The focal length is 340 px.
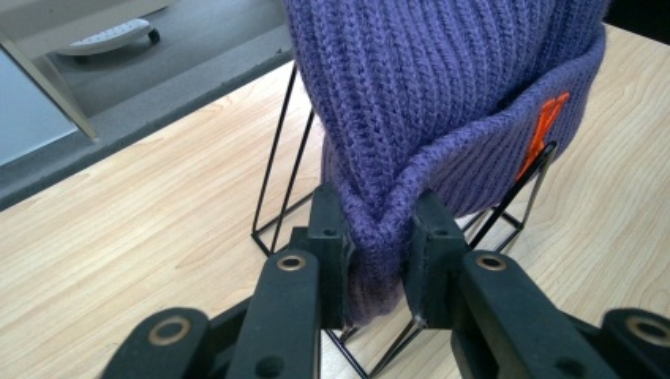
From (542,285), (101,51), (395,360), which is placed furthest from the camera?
(101,51)

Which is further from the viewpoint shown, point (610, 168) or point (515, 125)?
point (610, 168)

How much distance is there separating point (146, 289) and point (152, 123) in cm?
113.9

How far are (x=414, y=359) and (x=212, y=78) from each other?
1.40 m

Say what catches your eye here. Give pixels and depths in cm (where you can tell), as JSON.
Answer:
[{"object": "folded brim", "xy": [380, 237], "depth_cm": 8.4}, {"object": "wire stand", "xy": [274, 150]}]

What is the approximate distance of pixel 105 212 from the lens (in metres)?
0.34

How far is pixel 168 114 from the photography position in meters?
1.28

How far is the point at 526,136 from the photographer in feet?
0.34

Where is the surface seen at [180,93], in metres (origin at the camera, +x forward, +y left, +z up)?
(1.349, 0.605, 0.376)

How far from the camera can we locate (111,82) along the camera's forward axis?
1.41m

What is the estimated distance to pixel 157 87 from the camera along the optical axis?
137.8 centimetres

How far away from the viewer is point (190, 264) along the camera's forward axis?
0.998 ft

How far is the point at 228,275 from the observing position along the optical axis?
29.6 centimetres

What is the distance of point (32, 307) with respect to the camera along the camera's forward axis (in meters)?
0.29

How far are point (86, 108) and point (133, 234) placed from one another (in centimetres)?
132.0

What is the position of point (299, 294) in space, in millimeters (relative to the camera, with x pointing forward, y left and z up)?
(61, 6, -19)

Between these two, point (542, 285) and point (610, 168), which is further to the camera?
point (610, 168)

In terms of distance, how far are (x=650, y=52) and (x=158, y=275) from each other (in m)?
0.64
